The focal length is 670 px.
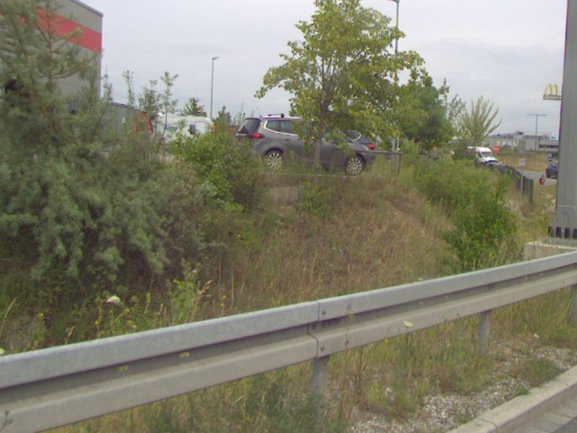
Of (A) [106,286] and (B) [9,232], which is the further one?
(A) [106,286]

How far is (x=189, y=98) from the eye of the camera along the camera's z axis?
5977 centimetres

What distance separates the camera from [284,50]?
14351 millimetres

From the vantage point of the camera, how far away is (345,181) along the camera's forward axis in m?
16.3

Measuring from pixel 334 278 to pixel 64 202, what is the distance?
642 cm

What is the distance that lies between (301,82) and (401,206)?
3.83 meters

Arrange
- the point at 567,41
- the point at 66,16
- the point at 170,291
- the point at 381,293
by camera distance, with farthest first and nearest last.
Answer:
the point at 381,293
the point at 567,41
the point at 170,291
the point at 66,16

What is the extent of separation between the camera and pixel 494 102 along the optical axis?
144ft

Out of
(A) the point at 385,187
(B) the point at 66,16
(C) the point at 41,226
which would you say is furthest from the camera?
(A) the point at 385,187

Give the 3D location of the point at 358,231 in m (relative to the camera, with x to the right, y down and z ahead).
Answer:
(1.48, 0.29, 14.46)

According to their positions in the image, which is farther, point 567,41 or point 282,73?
point 282,73

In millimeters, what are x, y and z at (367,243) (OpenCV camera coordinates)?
(1611, 514, 13893)

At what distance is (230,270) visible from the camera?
451 inches

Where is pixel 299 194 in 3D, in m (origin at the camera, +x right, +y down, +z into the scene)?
(0.25, -0.50, 15.53)

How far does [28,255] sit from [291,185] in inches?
295

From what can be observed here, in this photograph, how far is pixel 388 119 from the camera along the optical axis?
13837 millimetres

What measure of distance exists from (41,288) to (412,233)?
9.06 m

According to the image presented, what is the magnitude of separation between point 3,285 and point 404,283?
25.8ft

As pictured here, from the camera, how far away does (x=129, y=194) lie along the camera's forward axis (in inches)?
351

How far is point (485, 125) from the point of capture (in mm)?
43367

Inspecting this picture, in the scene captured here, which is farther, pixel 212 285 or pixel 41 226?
pixel 212 285

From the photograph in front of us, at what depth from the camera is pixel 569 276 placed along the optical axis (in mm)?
6336

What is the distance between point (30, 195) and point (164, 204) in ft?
7.01
